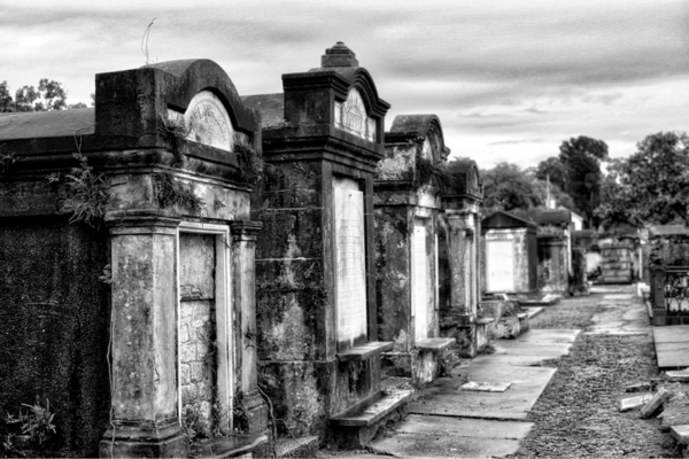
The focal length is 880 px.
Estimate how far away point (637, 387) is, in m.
11.102
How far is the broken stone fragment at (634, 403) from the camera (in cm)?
1005.5
